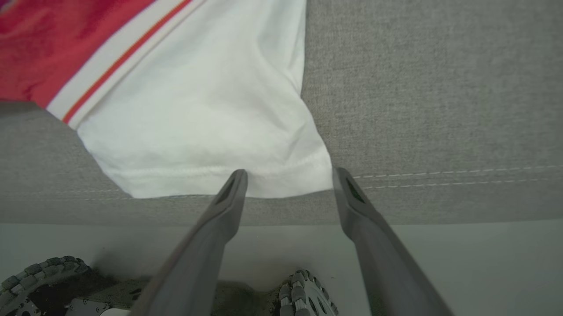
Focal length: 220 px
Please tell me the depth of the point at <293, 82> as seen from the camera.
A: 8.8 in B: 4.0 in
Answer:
B
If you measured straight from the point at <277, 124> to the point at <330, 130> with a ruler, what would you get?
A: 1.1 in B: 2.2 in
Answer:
A
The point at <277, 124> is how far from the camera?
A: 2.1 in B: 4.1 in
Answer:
B
